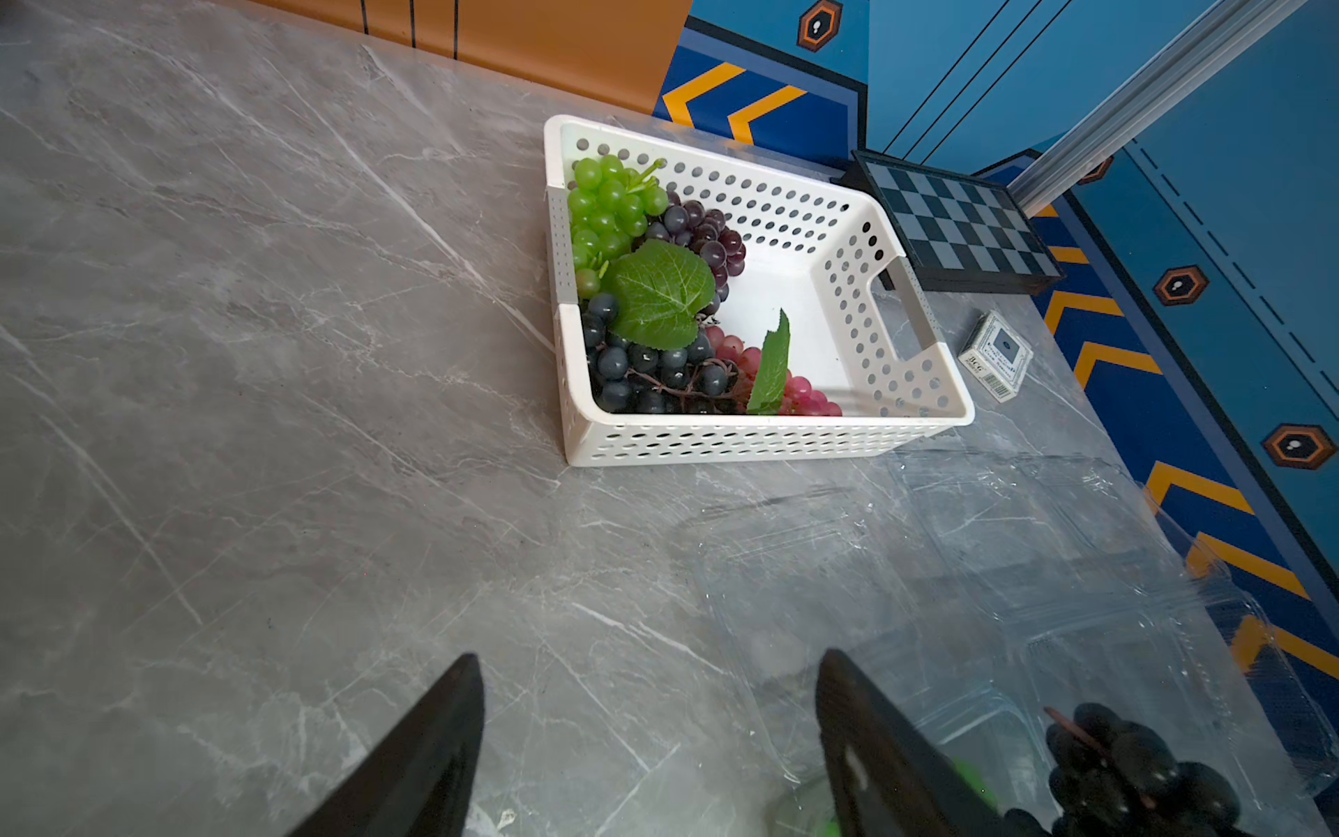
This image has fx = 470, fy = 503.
<question>How wide is the green leaf located at (662, 286), for grasping purposes? A rough figure will do.</question>
<answer>It's about 6 cm across.</answer>
<question>What's the distance from my viewpoint to the green leaf located at (662, 286)? A rough figure will do.</question>
<answer>That's 30 cm.</answer>
<question>Please report the distance between the lens and the white basket located at (816, 231). A rough figure will do.</question>
<answer>I'd say 43 cm.</answer>
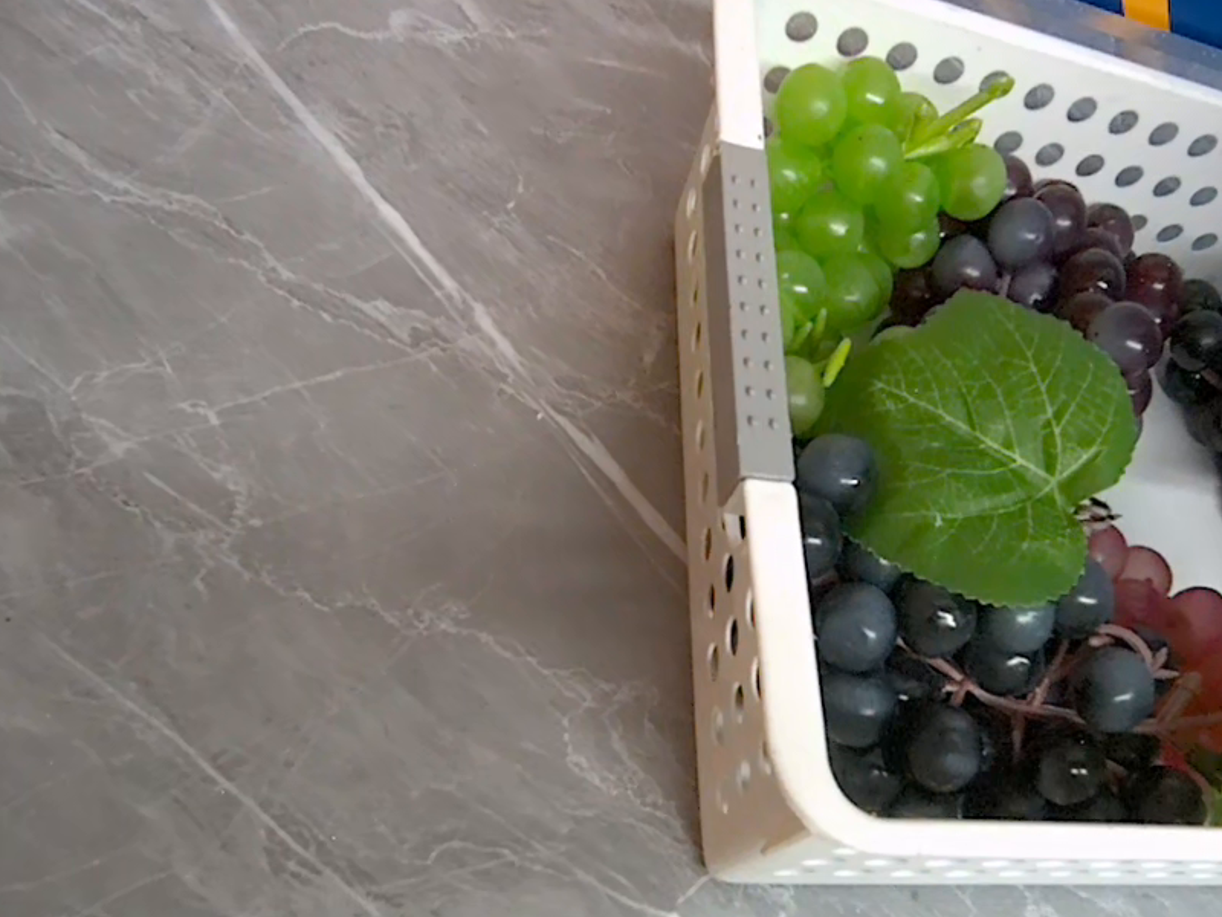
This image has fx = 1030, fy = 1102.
<question>What's the distance from my viewpoint to the green leaf located at (989, 407)? A rough figure will do.</question>
<answer>That's 24 cm.</answer>
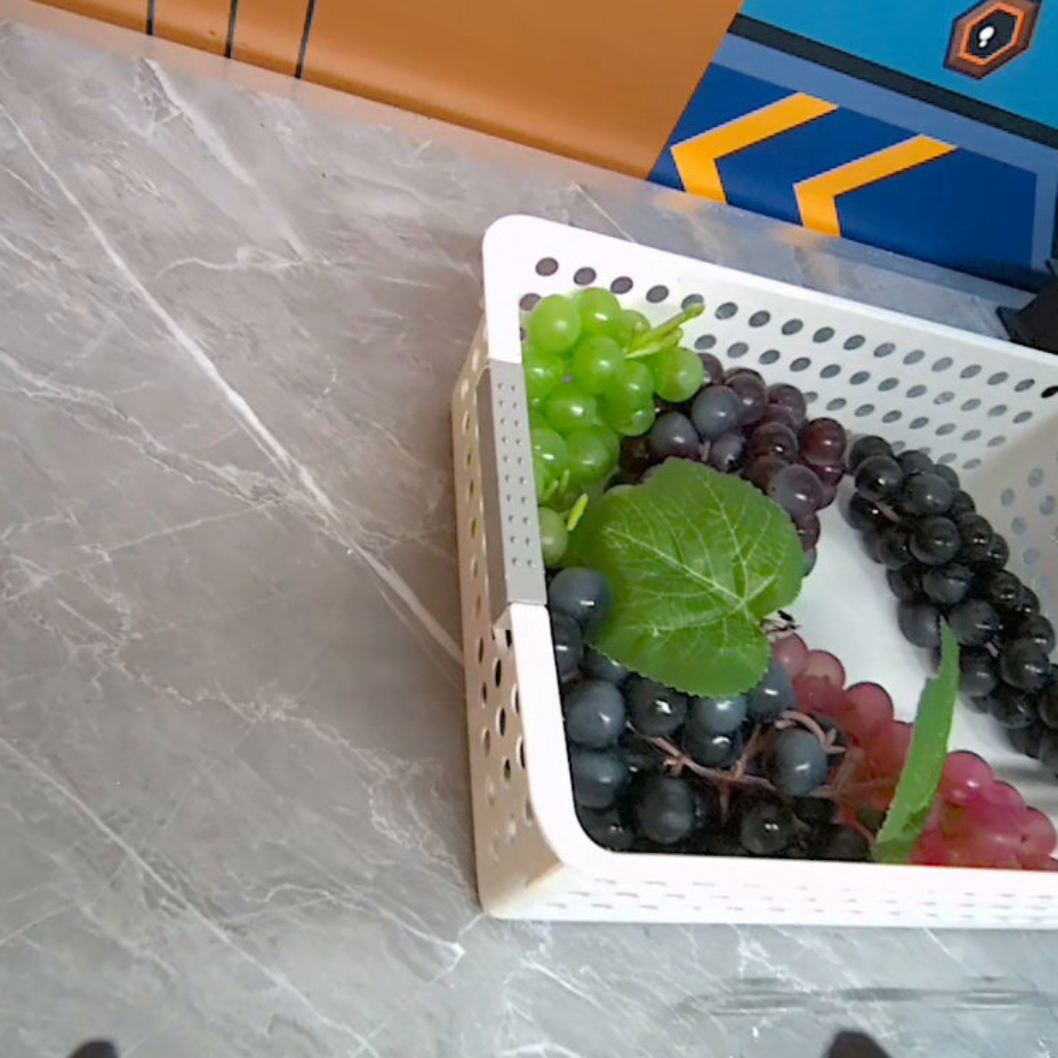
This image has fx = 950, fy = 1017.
<question>What's the distance from my viewpoint to the green leaf located at (695, 550)? A rough figure will do.</question>
<answer>That's 30 cm.</answer>
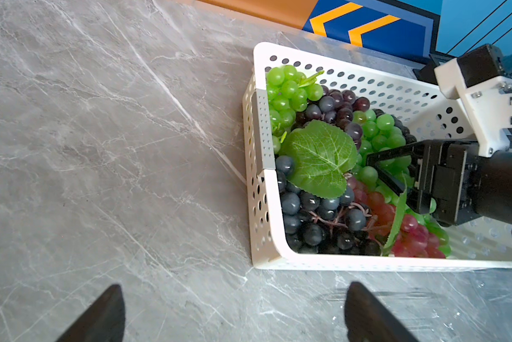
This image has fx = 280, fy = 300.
<question>What's the distance from my viewpoint to the white basket located at (442, 113)? A rough figure will do.</question>
<answer>That's 39 cm.</answer>
